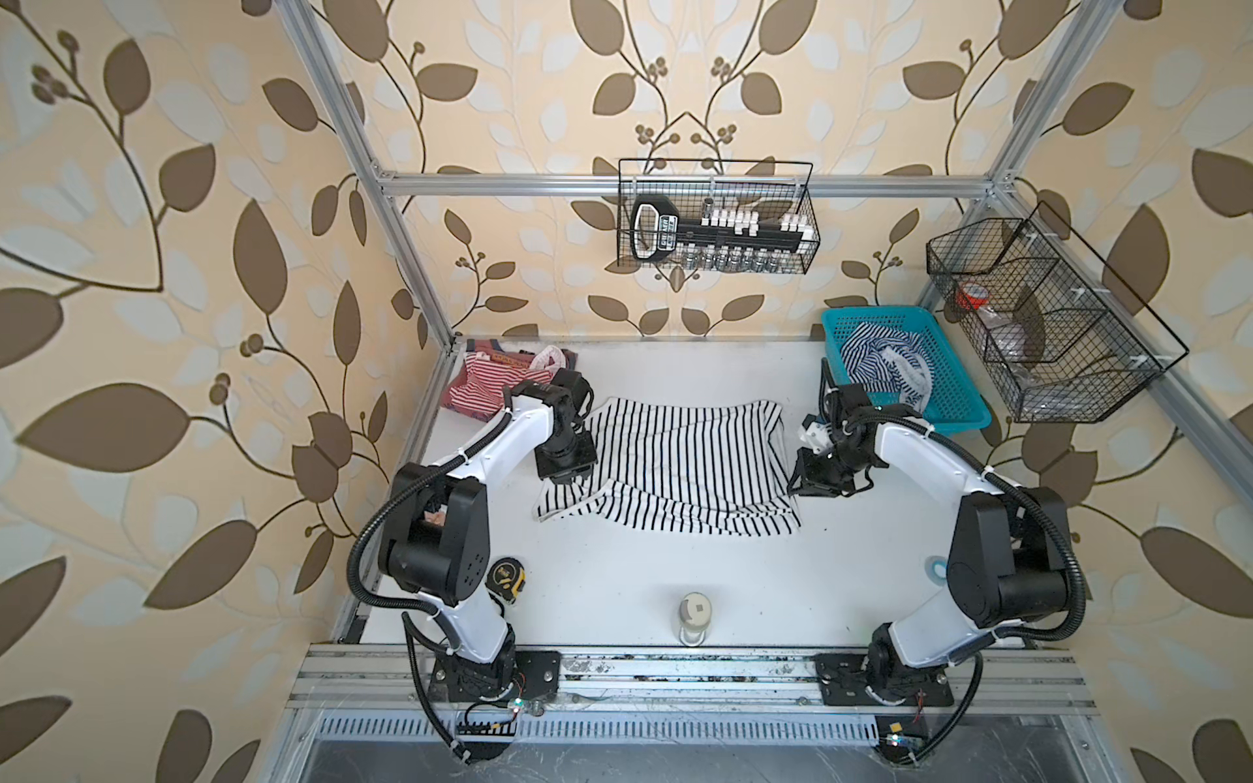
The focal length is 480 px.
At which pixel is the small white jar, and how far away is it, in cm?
(696, 608), 72.2 cm
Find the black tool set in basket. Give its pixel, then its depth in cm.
(785, 243), 84.8 cm
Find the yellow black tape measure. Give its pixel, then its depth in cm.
(506, 577), 82.8 cm
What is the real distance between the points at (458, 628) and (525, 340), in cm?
78.7
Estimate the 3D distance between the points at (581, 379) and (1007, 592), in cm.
59.3
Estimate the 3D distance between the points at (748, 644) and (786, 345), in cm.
71.2
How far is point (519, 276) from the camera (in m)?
1.119
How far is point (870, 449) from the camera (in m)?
0.661
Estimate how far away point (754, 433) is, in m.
1.033
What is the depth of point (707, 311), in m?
1.207
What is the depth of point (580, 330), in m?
1.254
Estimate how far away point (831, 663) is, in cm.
76.5
